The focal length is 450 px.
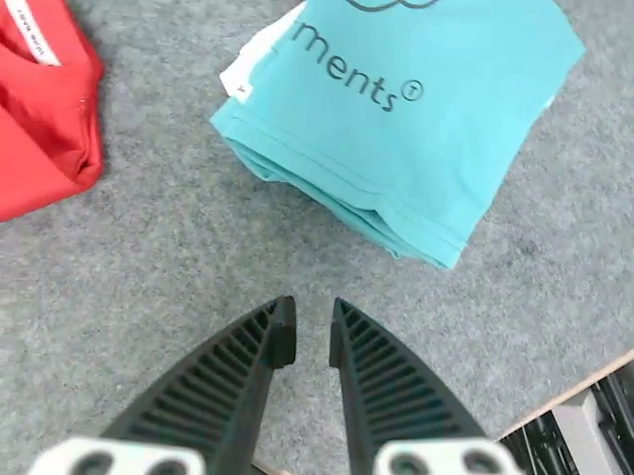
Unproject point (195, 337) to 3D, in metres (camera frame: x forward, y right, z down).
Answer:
(0.263, -0.077, 0.059)

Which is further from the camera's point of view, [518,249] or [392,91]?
[518,249]

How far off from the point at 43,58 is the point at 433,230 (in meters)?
0.238

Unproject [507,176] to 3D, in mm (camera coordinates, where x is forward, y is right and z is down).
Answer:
(319, 129, -44)

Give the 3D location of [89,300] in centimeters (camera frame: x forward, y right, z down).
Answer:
(25.4, -13.4, 3.5)

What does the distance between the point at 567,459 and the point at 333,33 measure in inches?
42.53

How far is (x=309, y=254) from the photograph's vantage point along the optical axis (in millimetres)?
283

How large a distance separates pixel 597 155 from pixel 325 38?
0.233 m

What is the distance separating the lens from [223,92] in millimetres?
282

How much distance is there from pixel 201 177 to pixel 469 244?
0.182 meters

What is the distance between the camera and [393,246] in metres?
0.233

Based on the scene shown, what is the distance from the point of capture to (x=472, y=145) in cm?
23.4

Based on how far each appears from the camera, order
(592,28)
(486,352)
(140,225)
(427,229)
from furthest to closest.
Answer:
(592,28)
(486,352)
(140,225)
(427,229)

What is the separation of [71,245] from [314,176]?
0.148m

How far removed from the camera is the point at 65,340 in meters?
0.250

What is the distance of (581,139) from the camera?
0.335 m

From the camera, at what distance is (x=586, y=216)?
0.329 m

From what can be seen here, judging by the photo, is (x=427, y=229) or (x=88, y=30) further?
(x=88, y=30)

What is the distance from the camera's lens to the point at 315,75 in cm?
23.0

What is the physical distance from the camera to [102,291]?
256 mm

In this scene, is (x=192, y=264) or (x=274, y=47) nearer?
(x=274, y=47)

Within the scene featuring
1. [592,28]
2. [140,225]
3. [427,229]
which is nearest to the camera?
[427,229]

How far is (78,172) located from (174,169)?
0.170 ft
